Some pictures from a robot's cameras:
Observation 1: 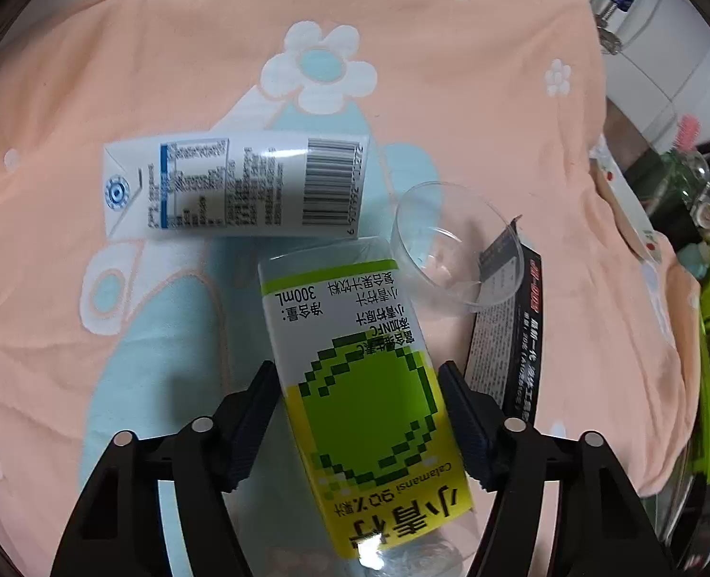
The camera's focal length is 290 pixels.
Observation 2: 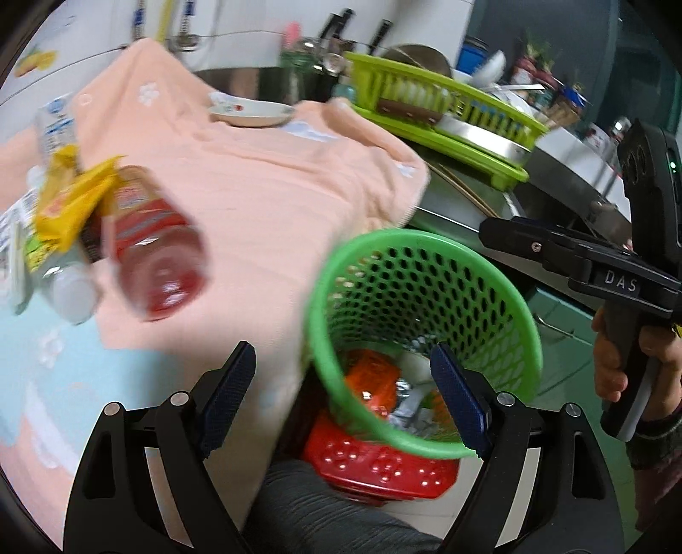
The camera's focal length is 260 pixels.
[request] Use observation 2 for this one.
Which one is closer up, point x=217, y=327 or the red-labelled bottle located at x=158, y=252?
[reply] the red-labelled bottle located at x=158, y=252
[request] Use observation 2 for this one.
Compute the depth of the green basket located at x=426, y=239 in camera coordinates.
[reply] roughly 33.2 cm
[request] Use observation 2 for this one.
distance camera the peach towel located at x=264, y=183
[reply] roughly 27.5 cm
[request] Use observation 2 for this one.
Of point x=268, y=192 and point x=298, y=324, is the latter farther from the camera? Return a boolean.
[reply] false
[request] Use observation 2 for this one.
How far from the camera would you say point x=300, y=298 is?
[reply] roughly 19.4 cm
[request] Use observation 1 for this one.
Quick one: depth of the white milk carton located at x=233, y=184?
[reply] roughly 9.1 cm
